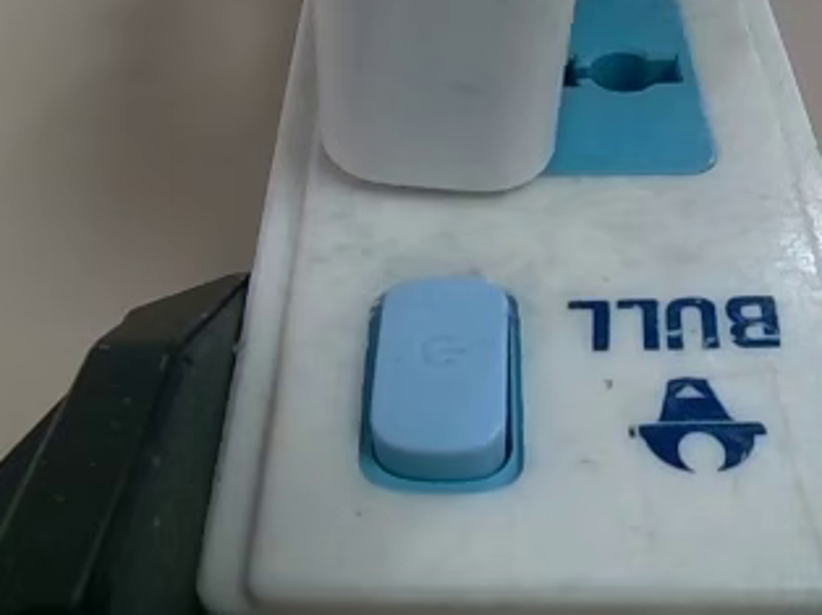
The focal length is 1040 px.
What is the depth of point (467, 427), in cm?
8.2
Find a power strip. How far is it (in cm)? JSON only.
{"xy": [710, 540], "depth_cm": 7.9}
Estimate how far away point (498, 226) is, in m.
0.10
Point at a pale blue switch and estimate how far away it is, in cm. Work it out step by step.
Position in the image: (441, 325)
Opposite edges: (370, 378), (509, 380)
Apparent span = √((509 - 370)² + (380 - 378)²) = 139 px
Actual span ≈ 1.1 cm
Depth = focal length · actual span / apparent span = 1040 · 1.1 / 139 = 8.2 cm
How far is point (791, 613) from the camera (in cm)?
7.6
